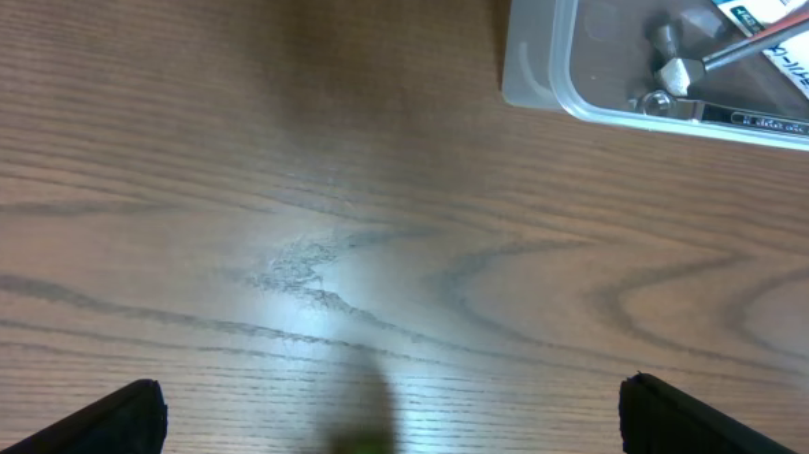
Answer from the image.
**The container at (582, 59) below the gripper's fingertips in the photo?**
No.

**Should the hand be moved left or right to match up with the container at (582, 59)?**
Right.

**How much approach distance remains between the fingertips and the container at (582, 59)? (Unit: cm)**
Roughly 20.5 centimeters.

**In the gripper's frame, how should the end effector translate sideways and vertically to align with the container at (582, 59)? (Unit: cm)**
10.1 centimeters to the right, 5.3 centimeters up.

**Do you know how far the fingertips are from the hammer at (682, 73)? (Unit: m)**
Roughly 0.261 meters.

